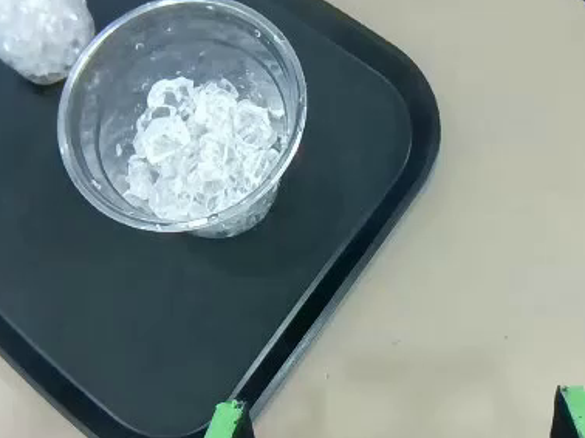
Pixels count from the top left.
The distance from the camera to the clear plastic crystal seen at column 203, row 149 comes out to 230 mm.
